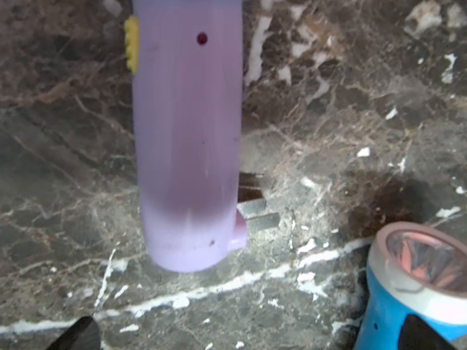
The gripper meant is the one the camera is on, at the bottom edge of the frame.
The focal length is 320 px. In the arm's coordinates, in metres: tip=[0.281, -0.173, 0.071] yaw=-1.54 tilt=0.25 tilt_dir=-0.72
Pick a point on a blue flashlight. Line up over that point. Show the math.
Blue flashlight: pixel (430, 279)
Spot straight below the gripper: (224, 229)
Offset right in the image ~ 0.080 m
Offset up in the image ~ -0.009 m
Image right, in the arm's axes = (cos(yaw), sin(yaw)) = (cos(-1.54), sin(-1.54)) = (0.031, -1.000)
Image up, in the arm's axes = (-sin(yaw), cos(yaw)) = (1.000, 0.031)
Move = offset right * image right + offset up * image up = 0.080 * (0.031, -1.000) + (-0.009) * (1.000, 0.031) = (-0.007, -0.080) m
Target = tip + move = (0.281, -0.173) + (-0.007, -0.080) = (0.274, -0.253) m
Length of the move = sqrt((-0.007)**2 + (-0.080)**2) = 0.080 m
Lined up already (within 0.02 m)? 0.080 >= 0.02, so no
